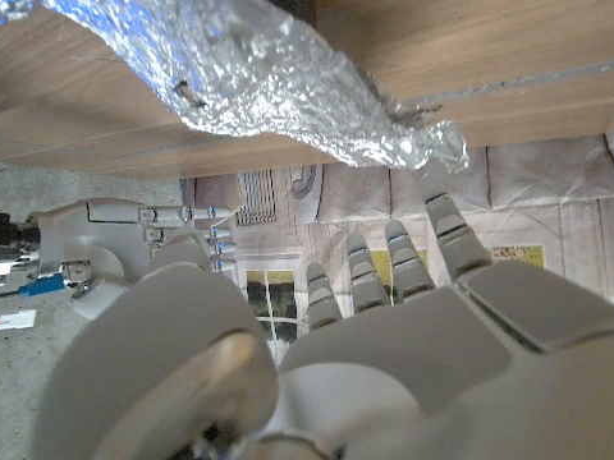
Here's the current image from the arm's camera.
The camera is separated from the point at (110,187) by eighty-one centimetres.
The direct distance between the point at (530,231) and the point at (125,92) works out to sixty centimetres.
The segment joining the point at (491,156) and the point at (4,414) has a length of one hundred nine centimetres.
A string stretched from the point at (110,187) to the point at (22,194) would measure seventeen centimetres.
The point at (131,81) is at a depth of twenty-eight centimetres.
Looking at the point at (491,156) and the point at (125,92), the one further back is the point at (491,156).
